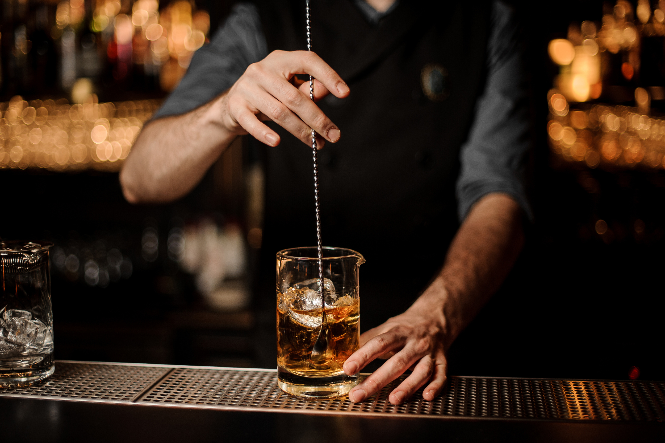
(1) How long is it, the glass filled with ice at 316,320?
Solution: 15.0 cm
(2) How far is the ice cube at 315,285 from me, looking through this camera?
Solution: 84.8 cm
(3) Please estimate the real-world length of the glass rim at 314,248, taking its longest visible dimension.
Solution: 8.6 cm
